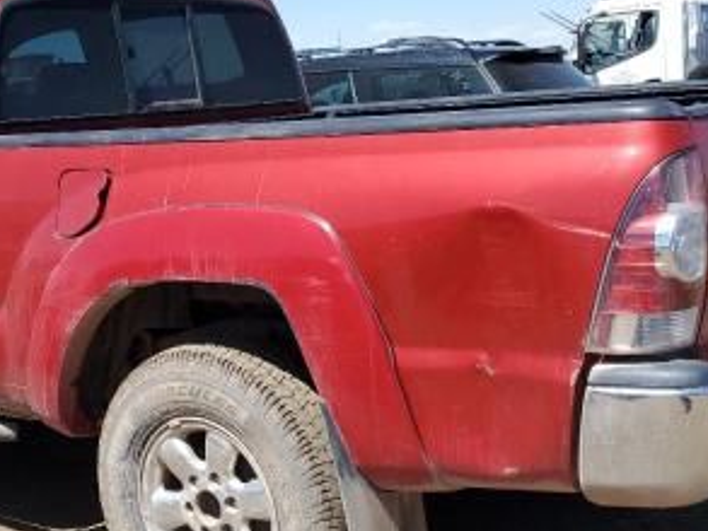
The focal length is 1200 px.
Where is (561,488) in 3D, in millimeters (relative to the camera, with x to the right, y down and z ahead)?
(466, 504, 2726)

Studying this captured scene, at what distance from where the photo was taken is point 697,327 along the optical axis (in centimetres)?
263

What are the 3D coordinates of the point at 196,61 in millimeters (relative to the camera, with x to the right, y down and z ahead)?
(-606, -784, 4604)

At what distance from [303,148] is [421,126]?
0.33m

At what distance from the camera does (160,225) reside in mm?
3202

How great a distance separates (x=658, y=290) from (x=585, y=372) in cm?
24

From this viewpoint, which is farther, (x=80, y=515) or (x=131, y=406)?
(x=80, y=515)

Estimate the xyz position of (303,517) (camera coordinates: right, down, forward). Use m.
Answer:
(-0.13, 0.65, 3.08)

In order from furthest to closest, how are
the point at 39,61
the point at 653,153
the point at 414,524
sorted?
the point at 39,61 > the point at 414,524 > the point at 653,153

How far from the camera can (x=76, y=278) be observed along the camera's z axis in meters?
3.38

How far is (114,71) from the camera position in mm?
4272

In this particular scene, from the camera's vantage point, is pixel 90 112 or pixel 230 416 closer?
pixel 230 416

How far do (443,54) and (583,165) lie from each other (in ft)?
25.8

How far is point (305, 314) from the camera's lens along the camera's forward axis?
297cm

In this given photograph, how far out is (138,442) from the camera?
3.41m

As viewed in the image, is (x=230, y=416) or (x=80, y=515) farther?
(x=80, y=515)

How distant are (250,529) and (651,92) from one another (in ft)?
7.12

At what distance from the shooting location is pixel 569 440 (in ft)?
8.73

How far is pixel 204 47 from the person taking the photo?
4655 millimetres

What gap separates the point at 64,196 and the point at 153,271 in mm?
431

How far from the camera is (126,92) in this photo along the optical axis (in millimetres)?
4280

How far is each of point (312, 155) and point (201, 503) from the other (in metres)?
1.09

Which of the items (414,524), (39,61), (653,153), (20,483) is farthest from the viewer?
(20,483)
